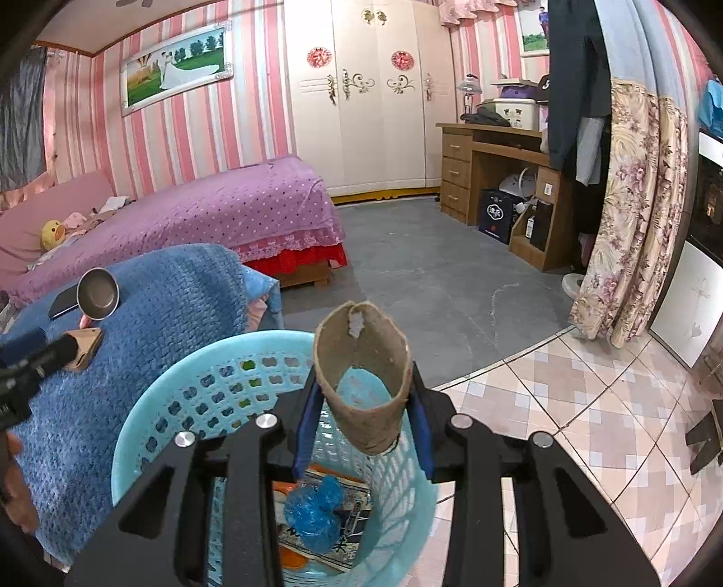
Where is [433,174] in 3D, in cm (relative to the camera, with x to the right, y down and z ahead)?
(69.0, -118.8, 248.1)

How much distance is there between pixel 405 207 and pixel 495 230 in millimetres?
875

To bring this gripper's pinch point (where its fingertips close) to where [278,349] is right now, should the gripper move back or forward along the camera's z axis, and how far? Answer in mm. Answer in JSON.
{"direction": "forward", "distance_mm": 120}

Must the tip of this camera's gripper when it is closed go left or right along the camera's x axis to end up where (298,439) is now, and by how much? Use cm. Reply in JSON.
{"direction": "left", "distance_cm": 1.9}

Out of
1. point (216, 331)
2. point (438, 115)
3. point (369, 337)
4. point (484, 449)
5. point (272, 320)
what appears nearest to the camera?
point (484, 449)

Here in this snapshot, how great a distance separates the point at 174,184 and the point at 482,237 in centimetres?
297.6

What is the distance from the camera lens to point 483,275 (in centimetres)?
127.6

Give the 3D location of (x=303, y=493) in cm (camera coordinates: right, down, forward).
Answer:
(-6.8, 23.1, 26.1)

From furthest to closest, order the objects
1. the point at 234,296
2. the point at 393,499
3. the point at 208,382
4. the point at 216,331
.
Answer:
1. the point at 234,296
2. the point at 216,331
3. the point at 208,382
4. the point at 393,499

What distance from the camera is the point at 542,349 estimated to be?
83.0 centimetres

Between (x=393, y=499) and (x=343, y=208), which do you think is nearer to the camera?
(x=393, y=499)

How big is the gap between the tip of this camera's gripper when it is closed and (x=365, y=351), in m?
0.011

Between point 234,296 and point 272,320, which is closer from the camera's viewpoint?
point 234,296

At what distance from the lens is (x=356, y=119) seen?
2.041 metres

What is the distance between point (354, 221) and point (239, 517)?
206.9cm

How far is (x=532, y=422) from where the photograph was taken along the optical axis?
611mm

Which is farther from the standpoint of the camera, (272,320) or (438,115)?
(438,115)

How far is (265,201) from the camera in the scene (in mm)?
948

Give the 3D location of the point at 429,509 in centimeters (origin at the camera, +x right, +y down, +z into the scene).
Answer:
(3.6, 11.4, 11.4)

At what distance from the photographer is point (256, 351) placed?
248mm

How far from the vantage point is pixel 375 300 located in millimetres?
1160

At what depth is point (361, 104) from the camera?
77.97 inches

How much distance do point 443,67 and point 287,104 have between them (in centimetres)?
161.0

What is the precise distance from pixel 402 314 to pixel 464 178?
4.085 ft

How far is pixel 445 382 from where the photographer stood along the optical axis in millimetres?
775

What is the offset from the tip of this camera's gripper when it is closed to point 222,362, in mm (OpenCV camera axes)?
(-135, 27, 110)

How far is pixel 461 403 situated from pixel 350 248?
44.35 inches
